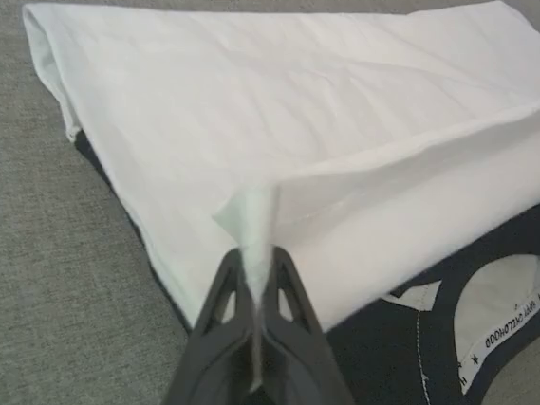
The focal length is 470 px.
**Which has the larger distance to the camera, the spot at pixel (454, 341) or the spot at pixel (288, 7)?**
the spot at pixel (288, 7)

**please estimate depth for the spot at pixel (45, 74)
A rough figure will do. Don't use digits.**
two hundred millimetres

**Tell me how far into the scene the spot at pixel (276, 65) sits, measured from the camera. A rough figure will do. Don't use digits.**
two hundred thirty-nine millimetres

**Of the two, the spot at pixel (9, 270) and the spot at pixel (227, 38), which one is farther back?**
the spot at pixel (227, 38)

